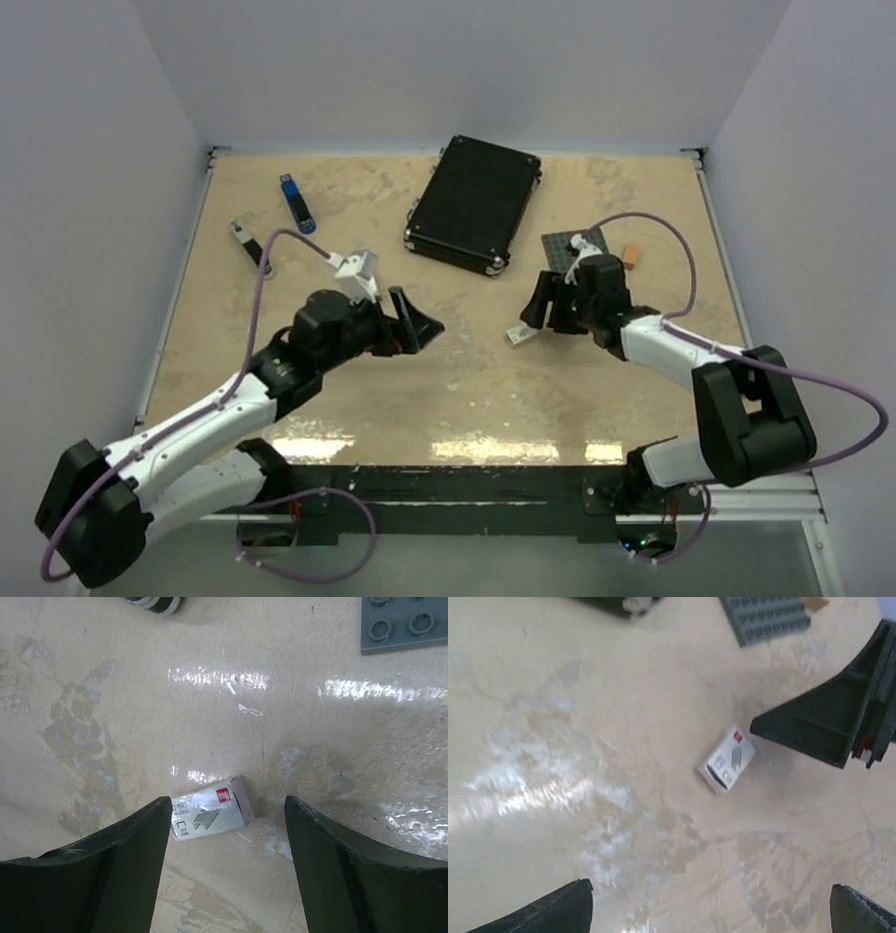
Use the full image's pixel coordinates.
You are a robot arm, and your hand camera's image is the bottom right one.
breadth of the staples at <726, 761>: 3 centimetres
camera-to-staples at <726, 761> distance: 36 centimetres
